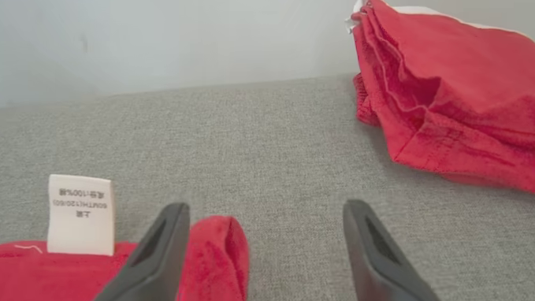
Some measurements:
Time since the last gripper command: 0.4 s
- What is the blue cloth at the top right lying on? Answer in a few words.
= The cloth is red, on a grey surface.
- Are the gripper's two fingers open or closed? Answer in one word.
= Open
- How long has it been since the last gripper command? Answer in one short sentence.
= It has been 0.4 s since the last gripper command.
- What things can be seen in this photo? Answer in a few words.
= Red fabric, a white tag, gripper fingers, a grey surface
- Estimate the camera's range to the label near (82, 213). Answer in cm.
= 15.6
